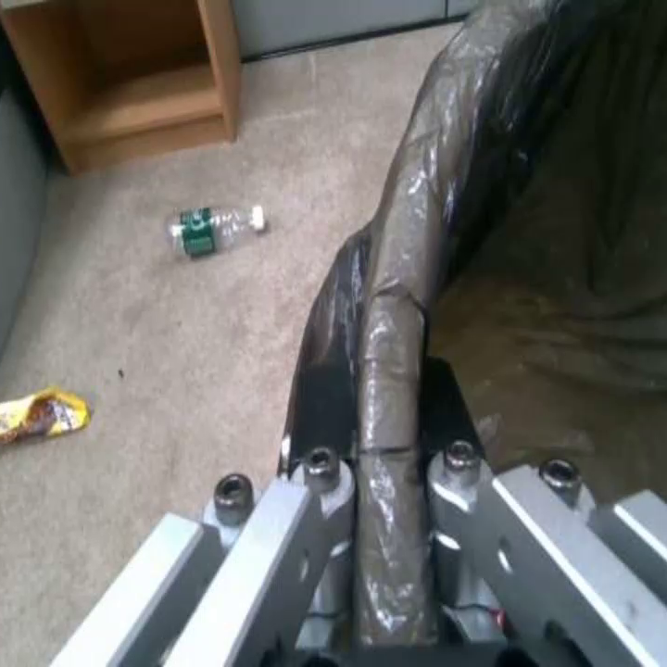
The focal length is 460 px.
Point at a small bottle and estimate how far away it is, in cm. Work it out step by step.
Location: (199, 232)
Endpoints: (170, 238), (264, 219)
Size in the image = sqrt((264 - 170)^2 + (238 - 219)^2) = 96 px
Real size ≈ 16.8 cm
Distance = focal length * real size / size in the image = 460 * 16.8 / 96 = 80.5 cm
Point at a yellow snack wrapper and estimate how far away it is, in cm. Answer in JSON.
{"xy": [48, 413], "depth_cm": 66.2}
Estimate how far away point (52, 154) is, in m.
1.08
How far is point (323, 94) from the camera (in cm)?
110.7
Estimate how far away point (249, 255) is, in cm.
83.1
